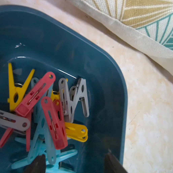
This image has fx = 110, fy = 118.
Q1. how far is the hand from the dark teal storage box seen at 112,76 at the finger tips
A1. 10.4 centimeters

